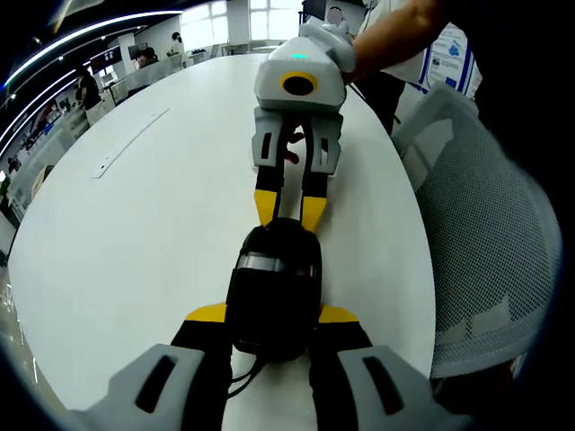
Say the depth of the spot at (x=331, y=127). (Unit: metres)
0.160 m
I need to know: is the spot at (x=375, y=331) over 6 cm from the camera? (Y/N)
Y
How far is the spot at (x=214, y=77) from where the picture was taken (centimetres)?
62.7 cm
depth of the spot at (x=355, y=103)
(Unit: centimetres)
43.3 cm
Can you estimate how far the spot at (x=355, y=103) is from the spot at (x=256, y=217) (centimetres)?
46.3 cm
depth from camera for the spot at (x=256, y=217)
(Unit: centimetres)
20.4 cm
